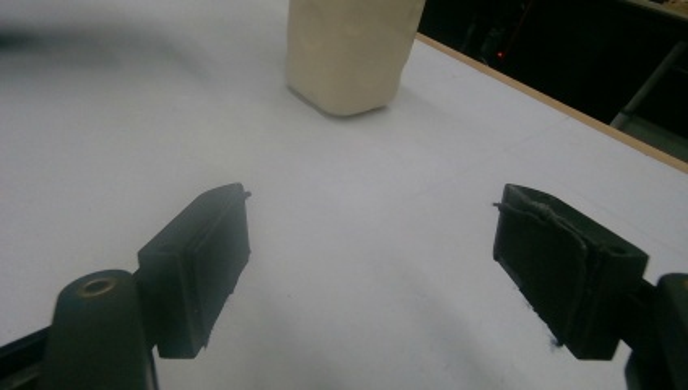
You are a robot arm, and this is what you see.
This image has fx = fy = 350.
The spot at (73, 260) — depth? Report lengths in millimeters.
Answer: Around 148 millimeters.
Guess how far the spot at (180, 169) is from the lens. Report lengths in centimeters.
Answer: Around 20.4 centimeters.
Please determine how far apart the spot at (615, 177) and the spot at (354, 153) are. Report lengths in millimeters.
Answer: Around 230 millimeters.
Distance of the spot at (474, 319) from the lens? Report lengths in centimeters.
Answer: Around 16.4 centimeters.
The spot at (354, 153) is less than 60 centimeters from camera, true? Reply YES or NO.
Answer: YES.
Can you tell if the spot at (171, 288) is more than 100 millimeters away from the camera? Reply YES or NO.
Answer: NO.
